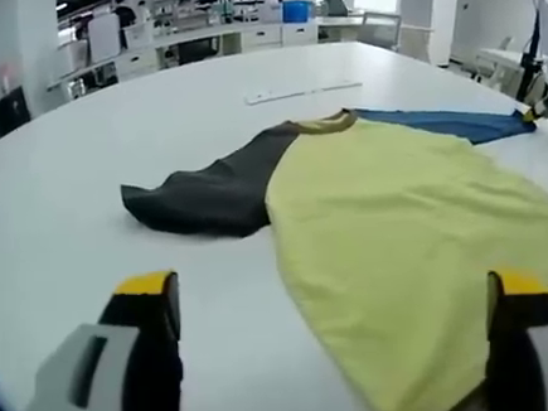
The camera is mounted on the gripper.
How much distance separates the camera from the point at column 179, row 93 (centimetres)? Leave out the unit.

65.1

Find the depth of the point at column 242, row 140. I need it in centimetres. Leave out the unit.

41.6

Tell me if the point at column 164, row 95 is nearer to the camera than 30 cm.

No

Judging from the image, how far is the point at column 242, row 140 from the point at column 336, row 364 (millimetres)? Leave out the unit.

346

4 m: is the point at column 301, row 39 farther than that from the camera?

No

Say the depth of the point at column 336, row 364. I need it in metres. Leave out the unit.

0.163

